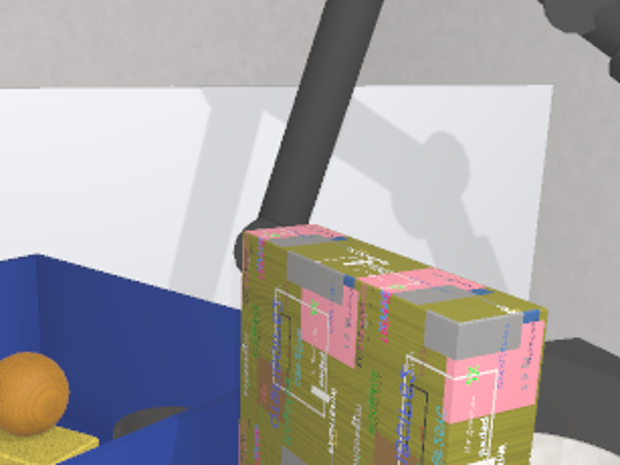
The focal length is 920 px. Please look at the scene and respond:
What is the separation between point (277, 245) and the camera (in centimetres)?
48.7

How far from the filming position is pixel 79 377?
0.907m

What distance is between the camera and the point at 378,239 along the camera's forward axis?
126.6cm

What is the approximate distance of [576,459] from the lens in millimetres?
831
